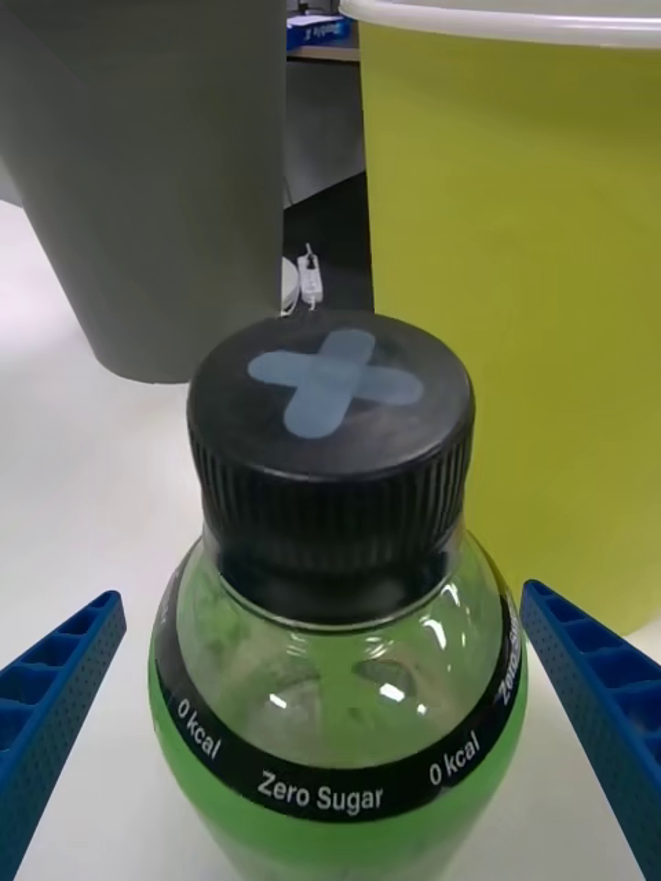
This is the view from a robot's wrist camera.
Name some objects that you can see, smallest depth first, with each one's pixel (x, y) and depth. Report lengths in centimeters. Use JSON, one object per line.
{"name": "yellow-green bucket", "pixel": [514, 147], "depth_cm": 11.3}
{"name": "gray bucket", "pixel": [141, 142], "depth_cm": 28.1}
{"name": "blue box", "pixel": [299, 33], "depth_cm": 168.1}
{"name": "white power adapter", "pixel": [311, 287], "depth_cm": 200.7}

